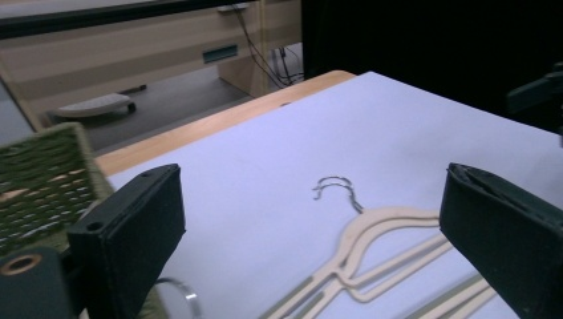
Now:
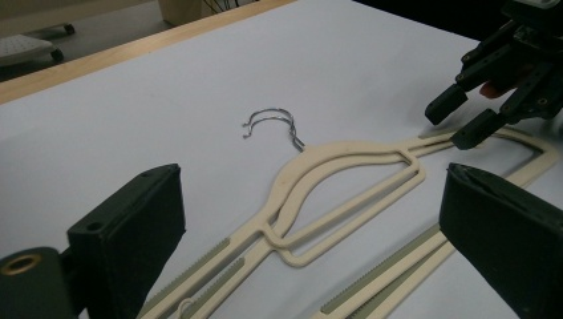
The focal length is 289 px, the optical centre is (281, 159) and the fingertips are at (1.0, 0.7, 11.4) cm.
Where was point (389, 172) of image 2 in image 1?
[432, 233]
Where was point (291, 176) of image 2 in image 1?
[354, 232]
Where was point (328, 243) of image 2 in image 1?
[386, 286]
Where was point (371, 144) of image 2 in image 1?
[416, 210]
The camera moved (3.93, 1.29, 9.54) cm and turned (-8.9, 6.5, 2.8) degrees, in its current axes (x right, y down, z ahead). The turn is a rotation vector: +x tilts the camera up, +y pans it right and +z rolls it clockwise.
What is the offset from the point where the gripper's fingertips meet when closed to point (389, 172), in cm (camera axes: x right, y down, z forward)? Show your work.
Match in image 1: (432, 233)
Lens distortion: small
Corrected for the turn = (432, 233) rotated by (8.9, -6.5, -2.8) degrees = (391, 178)
Parallax in y = 178 - 172 = 6 px, too small to triangulate
Estimated depth ≈ 26.2 cm
Right of the camera = (x - centre x) · depth / focal length = (389 - 281) · 26.2 / 289 = 9.8 cm
Down from the camera = (y - centre y) · depth / focal length = (172 - 159) · 26.2 / 289 = 1.2 cm
From the fingertips = (right, down, depth) - fingertips = (9.8, 1.2, 26.2) - (1.0, 0.7, 11.4) = (8.8, 0.5, 14.8) cm
Would the fingertips close on that exact spot? no
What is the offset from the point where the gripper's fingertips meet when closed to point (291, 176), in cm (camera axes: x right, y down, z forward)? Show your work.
Match in image 1: (354, 232)
Lens distortion: small
Corrected for the turn = (354, 232) rotated by (8.9, -6.5, -2.8) degrees = (321, 182)
Parallax in x = 321 - 291 = 30 px
Pixels from centre = 321 - 281 = 40 px
Depth = (focal length · move right - pixels from centre · move ahead) / parallax = (289 · 3.93 - 40 · 9.54) / 30 = (1135.77 - 381.6) / 30 = 754.17 / 30 = 25.1 cm
Right of the camera = (x - centre x) · depth / focal length = (291 - 281) · 25.1 / 289 = 0.9 cm
Down from the camera = (y - centre y) · depth / focal length = (176 - 159) · 25.1 / 289 = 1.5 cm
From the fingertips = (right, down, depth) - fingertips = (0.9, 1.5, 25.1) - (1.0, 0.7, 11.4) = (-0.1, 0.8, 13.7) cm
Would the fingertips close on that exact spot? no
